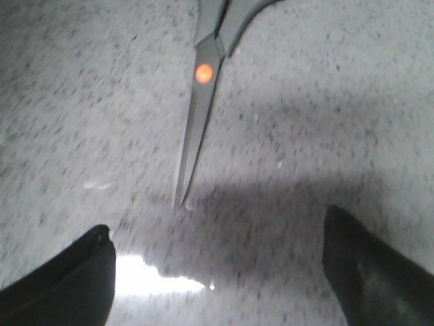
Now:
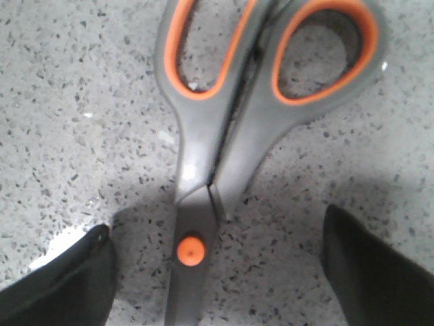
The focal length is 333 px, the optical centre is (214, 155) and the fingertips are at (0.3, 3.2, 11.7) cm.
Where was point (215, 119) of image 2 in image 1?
out of view
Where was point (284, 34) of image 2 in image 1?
out of view
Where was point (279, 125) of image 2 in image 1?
out of view
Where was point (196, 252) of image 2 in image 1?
[208, 72]
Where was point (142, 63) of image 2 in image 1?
out of view
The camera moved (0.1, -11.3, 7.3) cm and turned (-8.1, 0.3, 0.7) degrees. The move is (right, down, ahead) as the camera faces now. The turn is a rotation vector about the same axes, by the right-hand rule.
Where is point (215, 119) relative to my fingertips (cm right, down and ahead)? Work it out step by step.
Match in image 1: out of view, so can't triangulate
Depth ≈ 12.1 cm
Right of the camera = (x − centre x) × depth ÷ focal length = (215 − 214) × 12.1 ÷ 333 = 0.0 cm
Down from the camera = (y − centre y) × depth ÷ focal length = (119 − 155) × 12.1 ÷ 333 = -1.3 cm
Offset = (right, down, depth) − fingertips = (0.0, -1.3, 12.1) − (0.3, 3.2, 11.7) = (-0.3, -4.5, 0.4) cm
Is that point where the fingertips would close? no
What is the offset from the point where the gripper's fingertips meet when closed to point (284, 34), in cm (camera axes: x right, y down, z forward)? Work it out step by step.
Match in image 1: out of view, so can't triangulate
Depth ≈ 12.0 cm
Right of the camera = (x − centre x) × depth ÷ focal length = (284 − 214) × 12.0 ÷ 333 = 2.5 cm
Down from the camera = (y − centre y) × depth ÷ focal length = (34 − 155) × 12.0 ÷ 333 = -4.4 cm
Offset = (right, down, depth) − fingertips = (2.5, -4.4, 12.0) − (0.3, 3.2, 11.7) = (2.2, -7.6, 0.3) cm
Is that point where the fingertips would close? no
